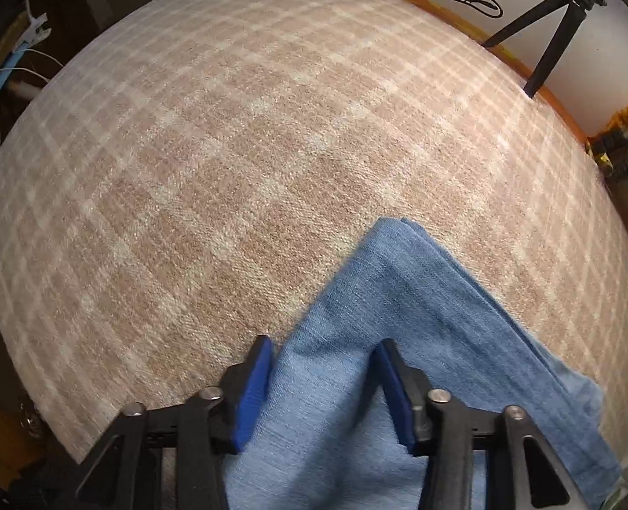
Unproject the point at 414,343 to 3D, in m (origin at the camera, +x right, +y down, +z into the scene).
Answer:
(0.047, 0.041, 0.116)

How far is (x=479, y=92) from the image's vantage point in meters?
0.177

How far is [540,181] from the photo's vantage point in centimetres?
16.5

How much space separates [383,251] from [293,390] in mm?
75

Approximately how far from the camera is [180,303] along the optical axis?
4.70 inches

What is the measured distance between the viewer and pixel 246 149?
0.460ft

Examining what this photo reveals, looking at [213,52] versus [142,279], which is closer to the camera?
[142,279]

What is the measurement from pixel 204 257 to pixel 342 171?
0.085 metres

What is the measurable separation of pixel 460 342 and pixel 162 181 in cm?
18.0

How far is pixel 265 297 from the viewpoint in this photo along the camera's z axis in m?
0.125

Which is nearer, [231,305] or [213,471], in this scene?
[213,471]

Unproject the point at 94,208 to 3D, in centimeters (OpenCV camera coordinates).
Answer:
(-13.4, -3.0, 12.4)

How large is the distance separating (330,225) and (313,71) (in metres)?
0.117

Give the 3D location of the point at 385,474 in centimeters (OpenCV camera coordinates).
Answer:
(3.4, 10.4, 9.5)

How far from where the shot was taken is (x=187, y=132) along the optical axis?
139mm

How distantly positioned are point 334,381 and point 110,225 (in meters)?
0.145

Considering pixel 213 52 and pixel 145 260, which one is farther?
pixel 213 52

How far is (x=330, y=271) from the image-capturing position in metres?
0.131

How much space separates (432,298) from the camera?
119mm

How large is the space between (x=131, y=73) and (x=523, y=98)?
38.4 centimetres

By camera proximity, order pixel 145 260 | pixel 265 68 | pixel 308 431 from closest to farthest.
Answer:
pixel 308 431, pixel 145 260, pixel 265 68

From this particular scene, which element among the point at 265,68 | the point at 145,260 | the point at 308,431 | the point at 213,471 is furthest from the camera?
the point at 265,68

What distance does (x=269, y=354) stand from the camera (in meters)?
0.104
